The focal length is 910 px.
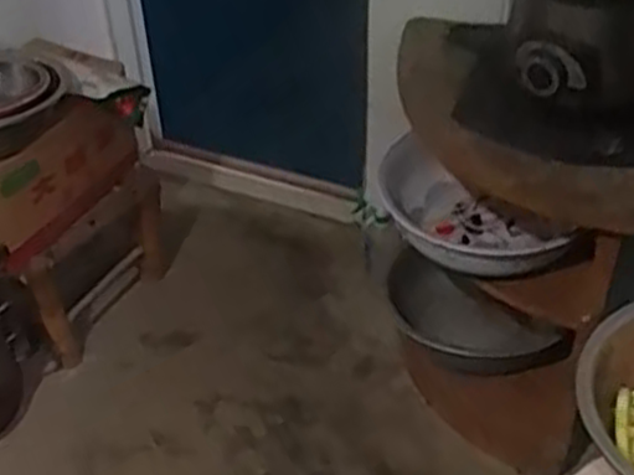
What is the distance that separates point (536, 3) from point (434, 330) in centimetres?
62.4

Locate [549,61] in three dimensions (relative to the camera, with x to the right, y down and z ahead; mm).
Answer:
(313, -239, 1284)

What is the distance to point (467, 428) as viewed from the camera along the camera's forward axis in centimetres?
163.6

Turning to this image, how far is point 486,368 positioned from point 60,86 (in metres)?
0.886

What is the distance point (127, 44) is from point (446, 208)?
764 millimetres

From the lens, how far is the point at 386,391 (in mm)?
1855

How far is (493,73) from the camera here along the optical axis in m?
1.400

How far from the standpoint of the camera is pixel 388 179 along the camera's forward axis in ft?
5.300

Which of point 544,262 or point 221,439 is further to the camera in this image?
point 221,439

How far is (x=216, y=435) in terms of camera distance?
168.3cm

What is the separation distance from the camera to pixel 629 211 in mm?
1221

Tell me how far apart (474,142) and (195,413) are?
73.9 centimetres

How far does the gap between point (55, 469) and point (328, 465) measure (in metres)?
0.511

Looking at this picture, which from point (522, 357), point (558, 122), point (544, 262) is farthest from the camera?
point (522, 357)

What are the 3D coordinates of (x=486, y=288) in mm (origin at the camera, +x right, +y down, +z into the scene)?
(291, 89, 1596)

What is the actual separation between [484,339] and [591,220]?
0.453 metres

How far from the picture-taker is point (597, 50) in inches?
49.39

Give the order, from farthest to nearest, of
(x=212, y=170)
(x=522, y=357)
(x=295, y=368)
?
(x=212, y=170) → (x=295, y=368) → (x=522, y=357)

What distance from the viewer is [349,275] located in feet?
6.301

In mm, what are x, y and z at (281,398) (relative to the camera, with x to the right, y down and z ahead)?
(-72, 321, 1791)

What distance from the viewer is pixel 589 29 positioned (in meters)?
1.283

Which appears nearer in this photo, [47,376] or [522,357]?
[522,357]

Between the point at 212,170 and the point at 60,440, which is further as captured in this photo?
the point at 212,170
